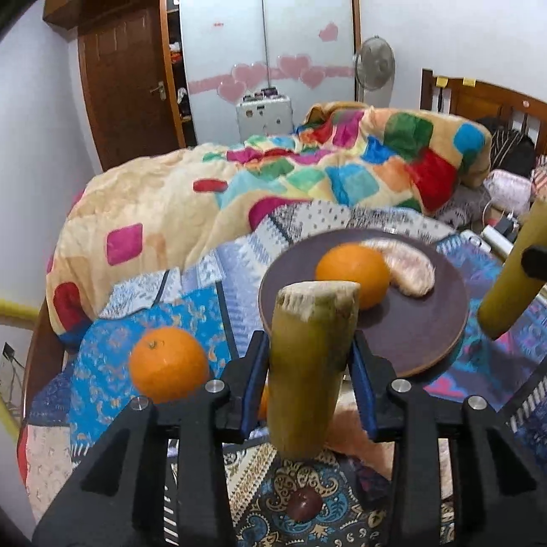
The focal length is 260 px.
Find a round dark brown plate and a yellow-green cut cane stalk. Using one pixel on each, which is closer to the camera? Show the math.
Round dark brown plate: pixel (414, 333), depth ≈ 20.0 cm
Yellow-green cut cane stalk: pixel (313, 325), depth ≈ 9.1 cm
Depths: 9.1 < 20.0
Answer: yellow-green cut cane stalk
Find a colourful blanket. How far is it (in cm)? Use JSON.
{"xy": [147, 215], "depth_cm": 45.1}
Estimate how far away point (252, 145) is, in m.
0.910
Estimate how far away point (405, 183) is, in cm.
54.9
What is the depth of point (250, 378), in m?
0.084
